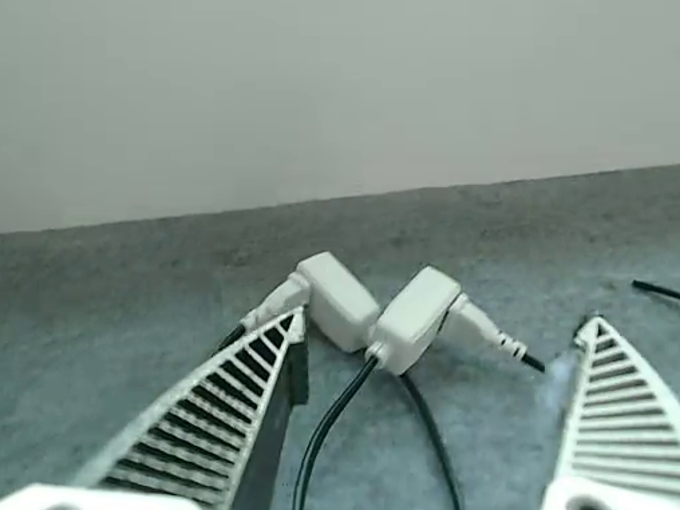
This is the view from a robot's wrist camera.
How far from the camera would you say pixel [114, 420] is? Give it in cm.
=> 26.6 cm from the camera.
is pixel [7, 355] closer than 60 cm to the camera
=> Yep
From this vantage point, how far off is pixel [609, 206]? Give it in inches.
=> 16.6 in, roughly.
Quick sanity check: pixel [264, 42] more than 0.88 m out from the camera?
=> Nope
